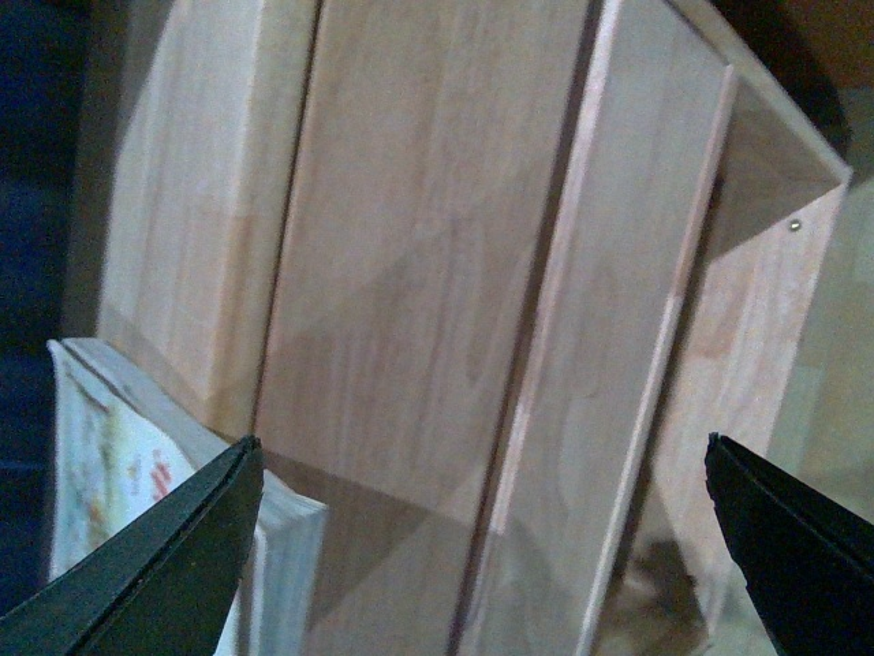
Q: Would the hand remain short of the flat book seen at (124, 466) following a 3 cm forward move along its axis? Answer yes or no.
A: yes
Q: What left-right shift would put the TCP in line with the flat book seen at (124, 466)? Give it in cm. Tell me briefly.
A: 11.7 cm to the left or so.
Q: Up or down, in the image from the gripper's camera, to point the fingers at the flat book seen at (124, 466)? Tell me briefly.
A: Down, as the camera sees it.
